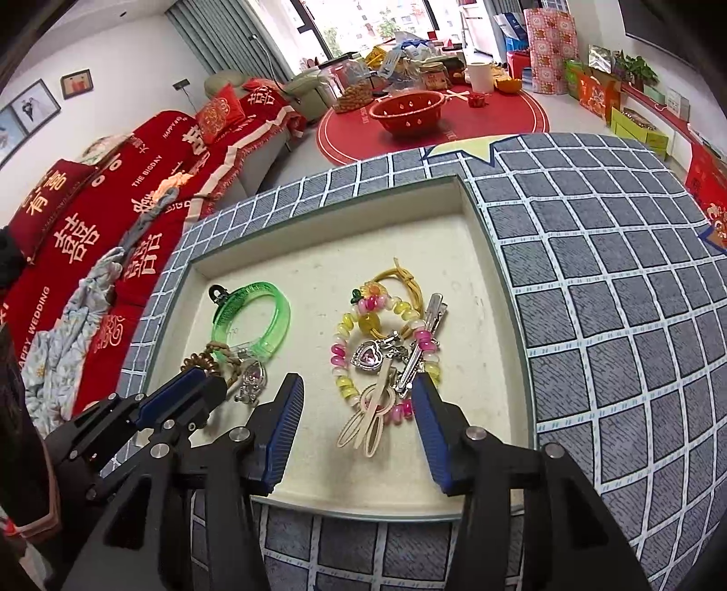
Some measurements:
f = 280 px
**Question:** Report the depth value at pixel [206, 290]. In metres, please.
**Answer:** about 0.291 metres

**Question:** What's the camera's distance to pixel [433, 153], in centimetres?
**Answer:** about 27.1 centimetres

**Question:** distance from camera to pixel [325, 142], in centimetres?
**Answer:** about 70.3 centimetres

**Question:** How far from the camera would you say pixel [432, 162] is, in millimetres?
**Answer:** about 263 millimetres

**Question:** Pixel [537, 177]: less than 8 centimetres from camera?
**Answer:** no

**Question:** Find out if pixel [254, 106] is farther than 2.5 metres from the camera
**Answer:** no

